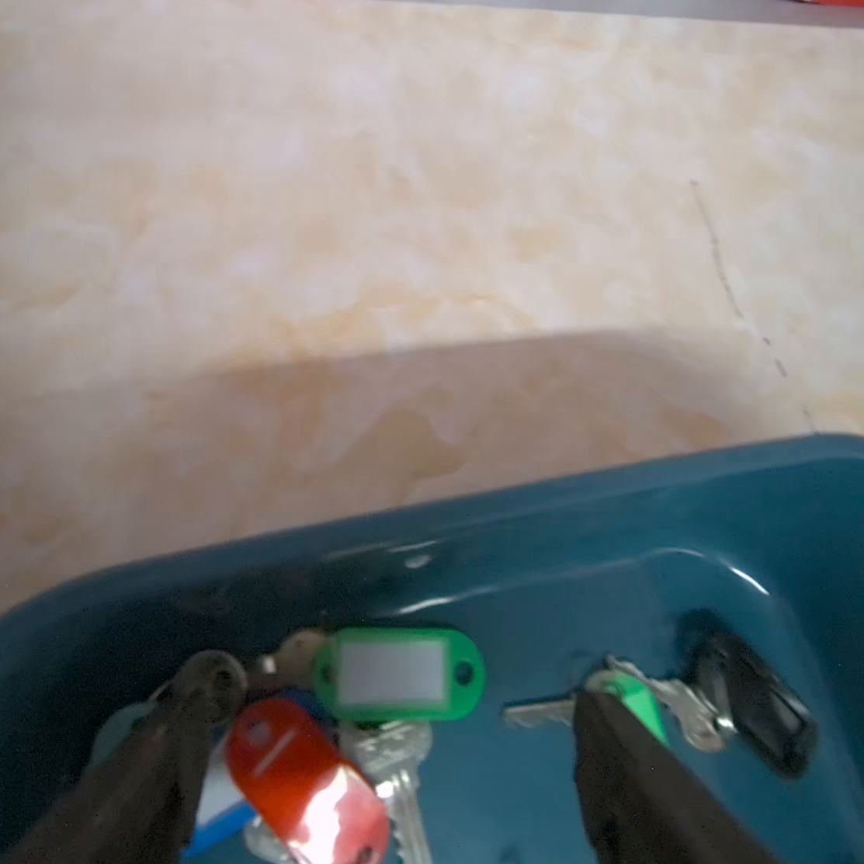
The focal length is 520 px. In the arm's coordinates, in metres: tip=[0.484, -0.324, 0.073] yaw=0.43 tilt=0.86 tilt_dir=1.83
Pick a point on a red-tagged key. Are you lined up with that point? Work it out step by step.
Red-tagged key: at (308, 786)
Spot straight below the gripper: (351, 696)
Offset right in the picture ≈ -0.011 m
Offset up in the picture ≈ -0.018 m
Picture right, in the arm's axes = (cos(yaw), sin(yaw)) = (cos(0.43), sin(0.43)) = (0.909, 0.417)
Picture up, in the arm's axes = (-sin(yaw), cos(yaw)) = (-0.417, 0.909)
Move = offset right · picture right + offset up · picture up = -0.011 · (0.909, 0.417) + (-0.018) · (-0.417, 0.909) = (-0.002, -0.021) m
New position = tip + move = (0.484, -0.324) + (-0.002, -0.021) = (0.482, -0.345) m
Length of the move = √((-0.002)² + (-0.021)²) = 0.021 m
Lined up (within 0.02 m)? 0.021 ≥ 0.02, so no
